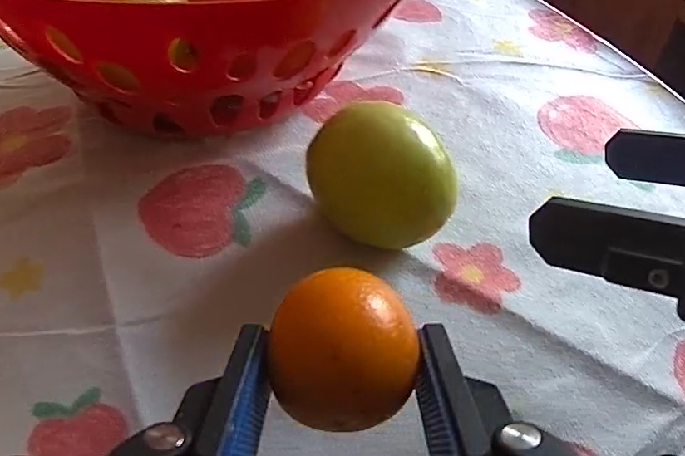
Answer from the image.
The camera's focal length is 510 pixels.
**Which of the small orange at column 343, row 350 or the green fruit at column 381, row 186 leaves more empty space between itself and the bottom of the image?**
the green fruit

**If a point cloud filter discards everything nearer than a cutoff distance, which of the small orange at column 343, row 350 or the green fruit at column 381, row 186 could survive while the other is cut?**
the green fruit

**If the photo were rotated 360 degrees, which side would the red perforated basket at column 219, row 66 end up on, left or right?**
left

